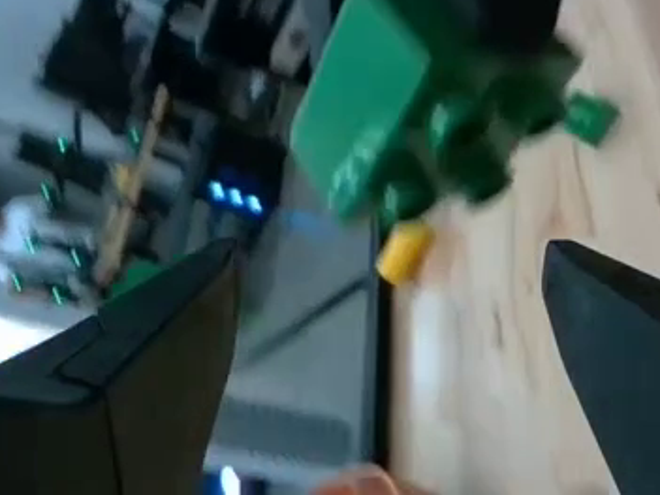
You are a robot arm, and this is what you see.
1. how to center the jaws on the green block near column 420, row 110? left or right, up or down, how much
1 mm to the right and 33 mm up, roughly.
